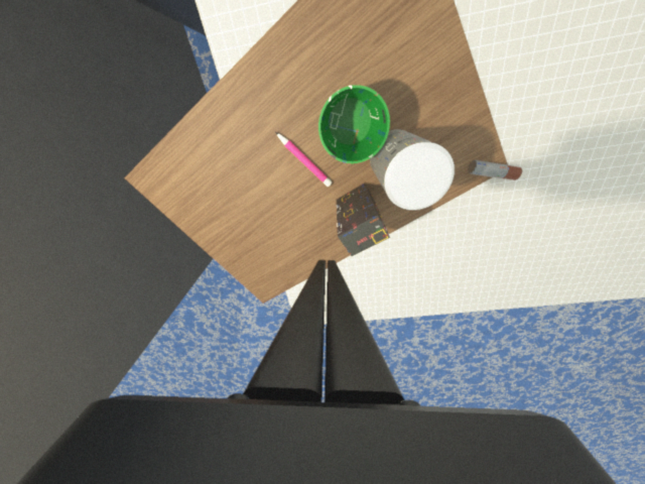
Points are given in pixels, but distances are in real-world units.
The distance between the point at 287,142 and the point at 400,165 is 0.168 m.
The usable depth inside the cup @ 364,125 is 0.068 m.
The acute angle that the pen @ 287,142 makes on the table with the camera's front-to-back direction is 50 degrees.
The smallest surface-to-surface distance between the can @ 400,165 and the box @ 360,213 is 0.020 m.
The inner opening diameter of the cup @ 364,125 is 0.071 m.
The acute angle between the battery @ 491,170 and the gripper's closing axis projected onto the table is 7 degrees.
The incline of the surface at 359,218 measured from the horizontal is 90 degrees.
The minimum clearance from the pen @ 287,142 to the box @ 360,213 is 0.025 m.
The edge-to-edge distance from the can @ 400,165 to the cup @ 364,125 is 0.004 m.
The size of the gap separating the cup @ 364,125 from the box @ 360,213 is 0.047 m.
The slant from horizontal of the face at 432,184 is 0 degrees.
